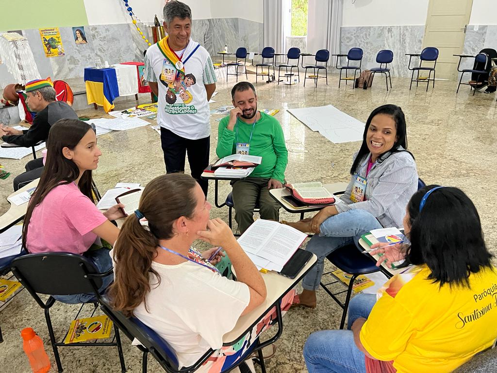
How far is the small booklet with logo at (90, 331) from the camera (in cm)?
212.7
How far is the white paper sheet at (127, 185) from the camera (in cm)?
243.0
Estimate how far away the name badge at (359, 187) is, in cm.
229.7
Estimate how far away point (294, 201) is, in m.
2.12
